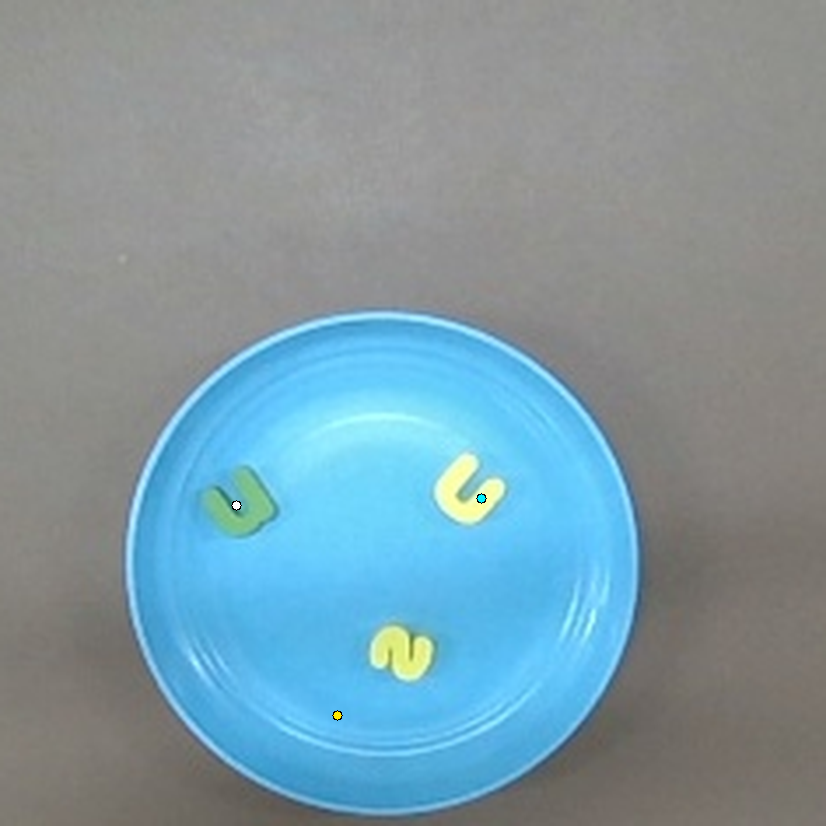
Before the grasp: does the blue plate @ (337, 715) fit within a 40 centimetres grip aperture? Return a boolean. True
